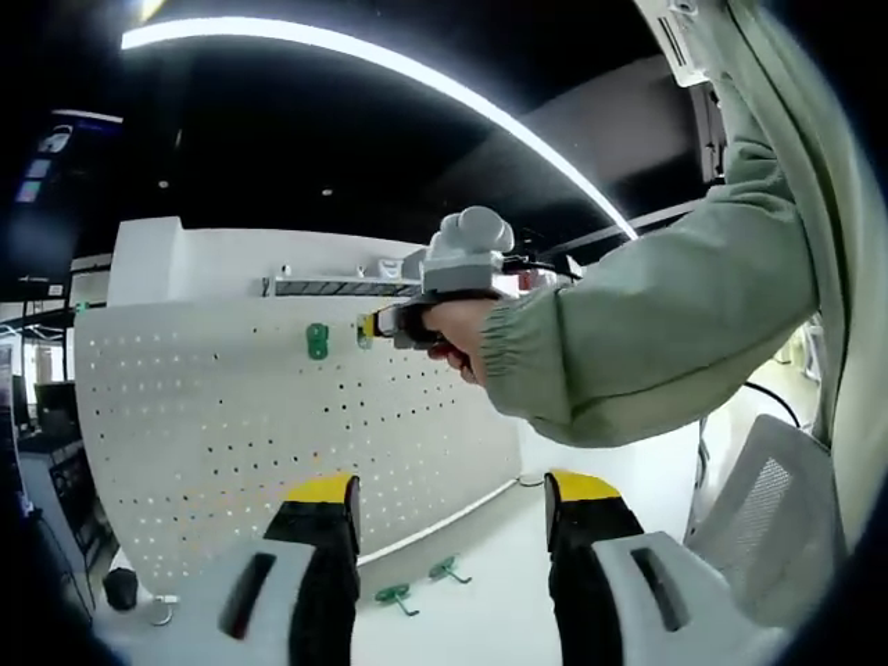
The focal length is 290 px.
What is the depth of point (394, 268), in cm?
289.7
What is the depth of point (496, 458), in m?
0.52
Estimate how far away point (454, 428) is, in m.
0.46
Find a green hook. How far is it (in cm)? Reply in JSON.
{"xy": [318, 340], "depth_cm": 33.3}
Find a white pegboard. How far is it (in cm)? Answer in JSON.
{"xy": [208, 416], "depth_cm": 23.1}
